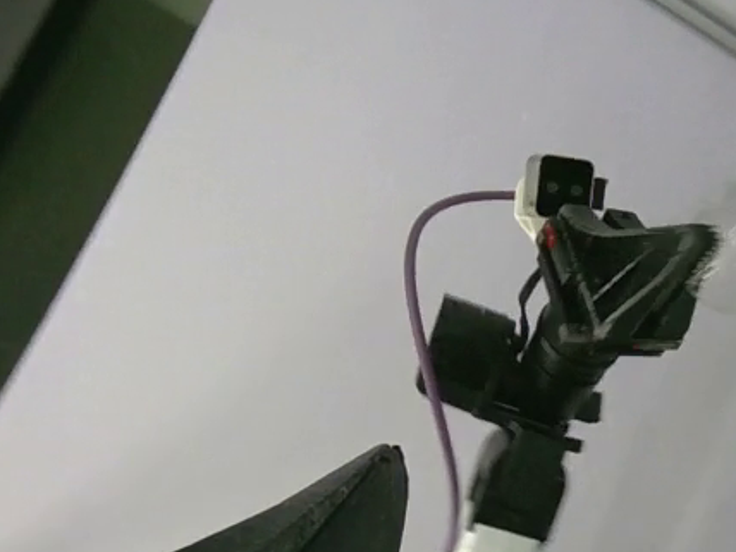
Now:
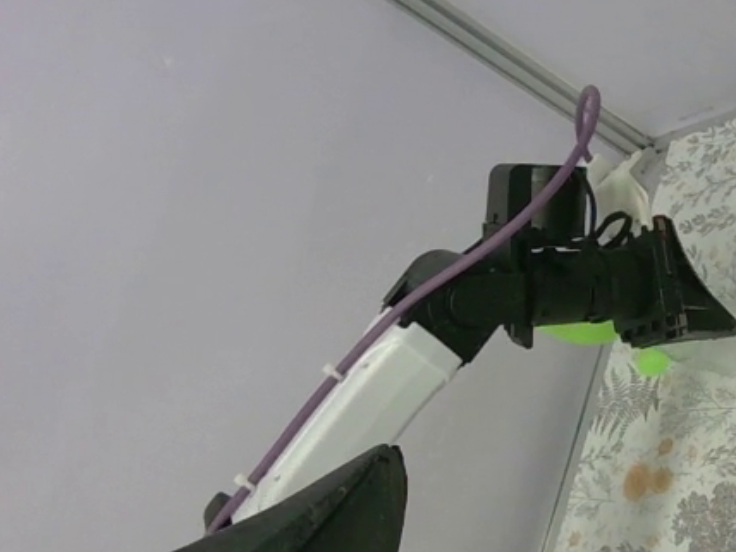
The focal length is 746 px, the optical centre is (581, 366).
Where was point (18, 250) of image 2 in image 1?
[393, 277]
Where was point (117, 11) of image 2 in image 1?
[491, 74]
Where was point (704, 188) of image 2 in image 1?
out of view
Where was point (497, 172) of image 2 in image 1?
moved
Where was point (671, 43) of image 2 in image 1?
out of view
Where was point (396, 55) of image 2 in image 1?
[728, 105]
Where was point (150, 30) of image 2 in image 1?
[514, 89]
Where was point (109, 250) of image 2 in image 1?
[459, 281]
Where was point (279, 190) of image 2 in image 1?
hidden
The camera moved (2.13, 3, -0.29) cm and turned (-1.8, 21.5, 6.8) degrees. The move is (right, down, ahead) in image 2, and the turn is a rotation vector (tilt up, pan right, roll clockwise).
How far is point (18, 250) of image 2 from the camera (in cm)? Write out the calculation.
Match in image 1: (393, 277)
Lens distortion: too large to triangulate
Depth ≈ 70.4 cm
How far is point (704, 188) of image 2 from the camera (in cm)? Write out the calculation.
Match in image 1: out of view, so can't triangulate
Depth ≈ 94.4 cm
